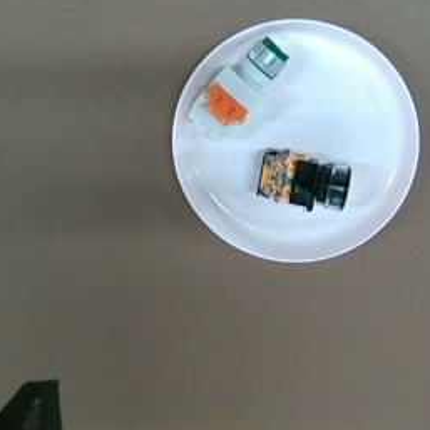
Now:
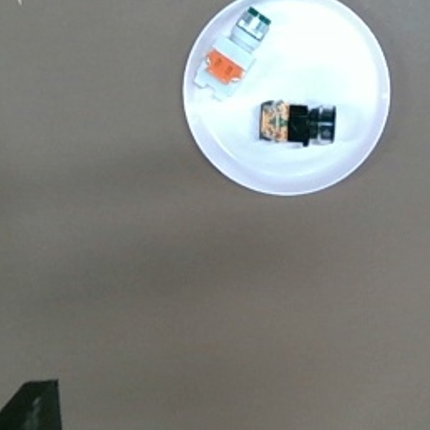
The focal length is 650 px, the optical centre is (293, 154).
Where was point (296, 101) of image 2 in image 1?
[306, 153]
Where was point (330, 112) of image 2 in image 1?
[343, 175]
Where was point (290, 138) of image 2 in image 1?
[293, 199]
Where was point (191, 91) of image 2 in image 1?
[182, 126]
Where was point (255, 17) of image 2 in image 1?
[269, 50]
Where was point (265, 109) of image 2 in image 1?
[267, 161]
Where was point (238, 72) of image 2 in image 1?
[241, 114]
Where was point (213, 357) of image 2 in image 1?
[170, 422]
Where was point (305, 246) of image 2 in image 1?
[292, 316]
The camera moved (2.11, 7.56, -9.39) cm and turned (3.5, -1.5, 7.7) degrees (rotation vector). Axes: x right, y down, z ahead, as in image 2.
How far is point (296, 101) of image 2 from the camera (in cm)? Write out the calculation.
Match in image 1: (306, 153)
Lens distortion: small
Corrected for the turn = (306, 153) rotated by (-3.5, 1.5, -7.7) degrees = (325, 190)
Shift in y = 190 - 101 = 89 px
Pixels from centre = 190 - 154 = 36 px
Depth = (focal length * move down - pixels from centre * move ahead) / shift = (650 * 7.56 - 36 * (-9.39)) / 89 = (4914 - (-338.04)) / 89 = 5252.04 / 89 = 59.0 cm
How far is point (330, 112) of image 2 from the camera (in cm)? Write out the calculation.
Match in image 1: (343, 175)
Lens distortion: small
Corrected for the turn = (343, 175) rotated by (-3.5, 1.5, -7.7) degrees = (365, 207)
Shift in y = 207 - 112 = 95 px
Pixels from centre = 207 - 154 = 53 px
Depth = (focal length * move down - pixels from centre * move ahead) / shift = (650 * 7.56 - 53 * (-9.39)) / 95 = (4914 - (-497.67)) / 95 = 5411.67 / 95 = 57.0 cm
